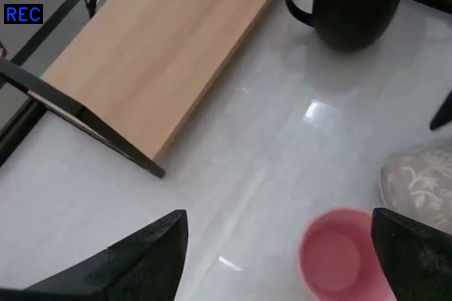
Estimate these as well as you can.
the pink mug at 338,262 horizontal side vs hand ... Right
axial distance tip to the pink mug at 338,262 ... 0.188 m
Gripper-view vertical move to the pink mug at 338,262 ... Down
